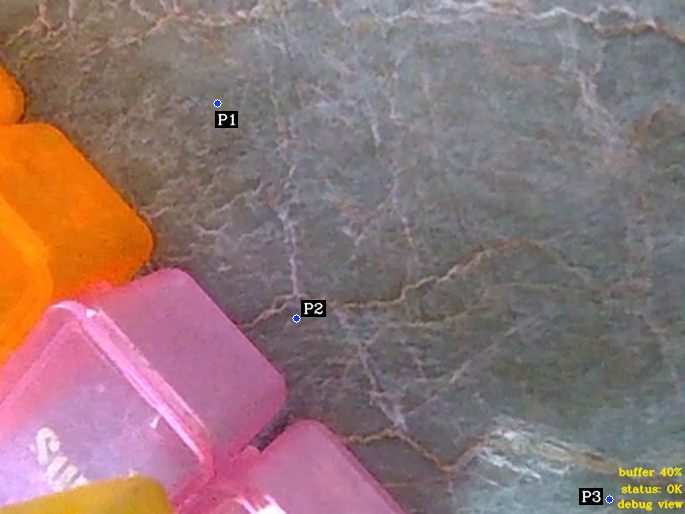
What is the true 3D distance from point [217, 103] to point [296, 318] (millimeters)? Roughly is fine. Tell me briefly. Roughly 31mm in a straight line.
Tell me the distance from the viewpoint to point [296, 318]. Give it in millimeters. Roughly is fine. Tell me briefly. Estimated at 109mm.
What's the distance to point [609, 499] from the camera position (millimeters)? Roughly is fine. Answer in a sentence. It's roughly 96mm from the lens.
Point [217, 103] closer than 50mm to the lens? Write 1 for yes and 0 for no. 0
